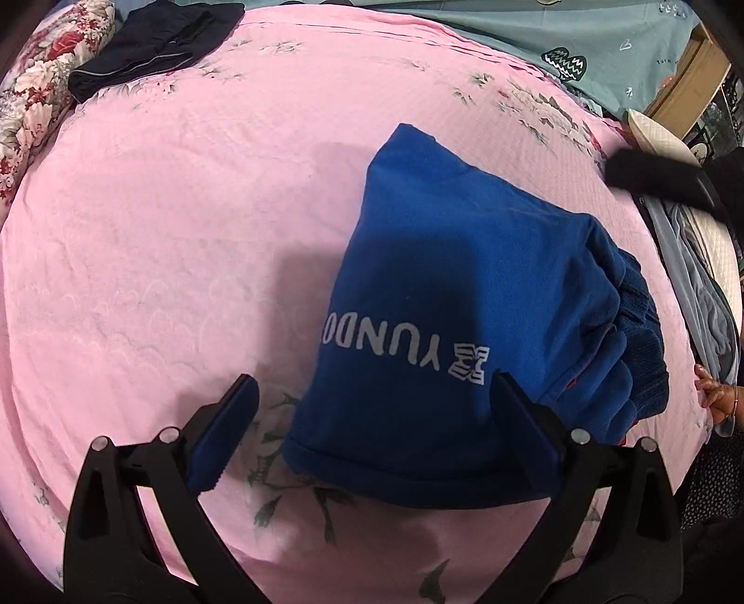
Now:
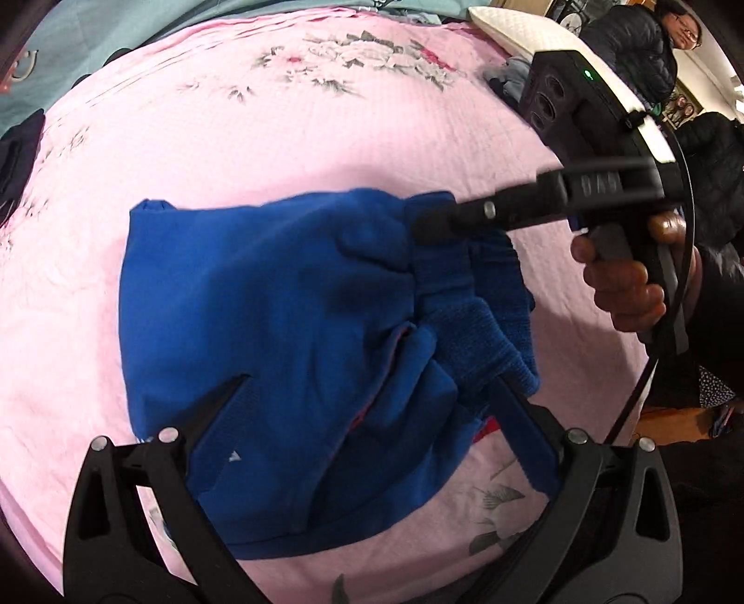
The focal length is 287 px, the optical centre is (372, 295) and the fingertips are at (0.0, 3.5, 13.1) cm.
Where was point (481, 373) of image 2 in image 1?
[647, 380]
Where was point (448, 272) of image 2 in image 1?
[634, 306]
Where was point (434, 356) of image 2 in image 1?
[622, 356]
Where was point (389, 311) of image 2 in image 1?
[601, 311]
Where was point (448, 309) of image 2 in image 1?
[633, 329]
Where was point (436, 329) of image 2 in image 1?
[627, 337]
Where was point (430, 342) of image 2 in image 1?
[625, 343]
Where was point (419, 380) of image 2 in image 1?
[610, 370]
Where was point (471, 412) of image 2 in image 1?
[635, 406]
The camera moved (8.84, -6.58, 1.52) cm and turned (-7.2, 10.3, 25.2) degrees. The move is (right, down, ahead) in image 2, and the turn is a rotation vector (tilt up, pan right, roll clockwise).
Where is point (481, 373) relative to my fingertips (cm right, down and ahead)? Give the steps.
In image 1: (647, 380)
Lens distortion: too large to triangulate
Estimated depth ≈ 11.4 cm
Right of the camera ≈ 4.7 cm
Down from the camera ≈ 3.4 cm
From the fingertips = (right, down, depth) − fingertips = (4.7, 3.4, 11.4) − (0.0, 3.5, 13.1) = (4.7, -0.1, -1.7) cm
Would closing now pinch that exact spot? maybe
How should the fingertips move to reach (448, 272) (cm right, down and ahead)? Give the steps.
In image 1: (634, 306)
Lens distortion: too large to triangulate
Estimated depth ≈ 13.3 cm
Right of the camera = (x − centre x) × depth ÷ focal length = (448 − 372) × 13.3 ÷ 287 = 3.5 cm
Down from the camera = (y − centre y) × depth ÷ focal length = (272 − 295) × 13.3 ÷ 287 = -1.1 cm
From the fingertips = (right, down, depth) − fingertips = (3.5, -1.1, 13.3) − (0.0, 3.5, 13.1) = (3.5, -4.6, 0.2) cm
Would closing now pinch that exact spot? no
